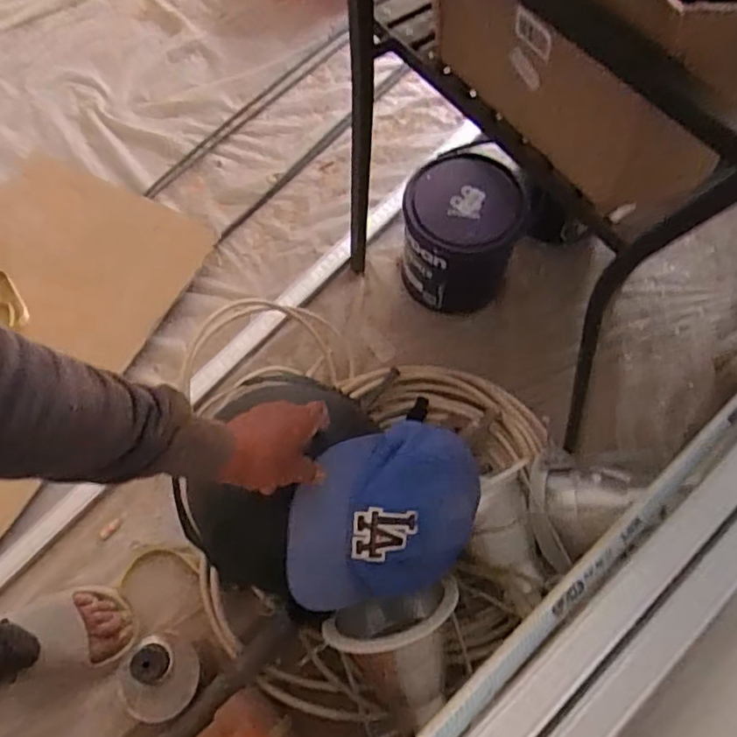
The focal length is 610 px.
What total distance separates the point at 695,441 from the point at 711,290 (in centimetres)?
44.2

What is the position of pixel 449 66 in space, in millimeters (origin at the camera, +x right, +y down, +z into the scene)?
(84, -314, 638)

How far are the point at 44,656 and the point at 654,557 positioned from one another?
72.9 cm

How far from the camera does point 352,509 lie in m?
0.618

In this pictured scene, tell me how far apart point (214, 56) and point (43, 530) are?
3.105 ft

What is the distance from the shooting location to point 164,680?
0.754m

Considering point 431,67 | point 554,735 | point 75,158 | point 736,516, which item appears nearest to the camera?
point 554,735

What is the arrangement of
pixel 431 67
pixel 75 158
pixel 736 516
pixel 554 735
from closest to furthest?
1. pixel 554 735
2. pixel 736 516
3. pixel 431 67
4. pixel 75 158

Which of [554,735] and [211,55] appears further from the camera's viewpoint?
[211,55]

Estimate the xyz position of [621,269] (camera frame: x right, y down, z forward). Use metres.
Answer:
(0.227, -0.089, 0.549)

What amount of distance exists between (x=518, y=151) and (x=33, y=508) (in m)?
0.823

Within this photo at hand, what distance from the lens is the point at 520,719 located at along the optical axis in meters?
0.483

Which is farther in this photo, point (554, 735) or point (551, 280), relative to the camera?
point (551, 280)

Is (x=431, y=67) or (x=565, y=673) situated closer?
(x=565, y=673)

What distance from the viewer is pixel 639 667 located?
50.7 centimetres

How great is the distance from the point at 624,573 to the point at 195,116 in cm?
106.5

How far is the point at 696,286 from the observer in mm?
1003

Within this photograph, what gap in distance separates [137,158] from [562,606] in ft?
3.517

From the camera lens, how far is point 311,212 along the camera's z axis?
110.6 cm

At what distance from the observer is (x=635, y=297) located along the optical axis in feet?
3.323

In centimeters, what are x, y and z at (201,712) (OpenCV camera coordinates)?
(-20.3, 41.9, 74.9)

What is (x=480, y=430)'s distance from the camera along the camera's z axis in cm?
87.4

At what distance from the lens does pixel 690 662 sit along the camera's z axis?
1.918ft
